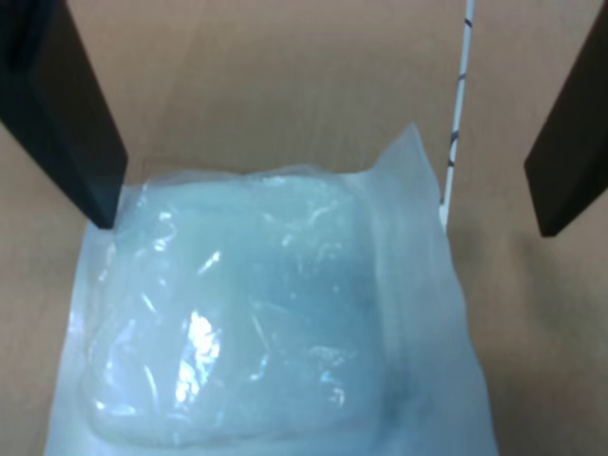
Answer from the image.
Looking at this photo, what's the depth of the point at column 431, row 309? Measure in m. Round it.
0.12 m
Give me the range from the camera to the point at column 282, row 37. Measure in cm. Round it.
17 cm
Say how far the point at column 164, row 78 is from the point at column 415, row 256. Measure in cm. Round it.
9 cm
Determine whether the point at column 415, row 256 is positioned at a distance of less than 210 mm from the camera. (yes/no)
Yes
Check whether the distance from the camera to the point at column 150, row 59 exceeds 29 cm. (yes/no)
No
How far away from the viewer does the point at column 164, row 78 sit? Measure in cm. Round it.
16 cm
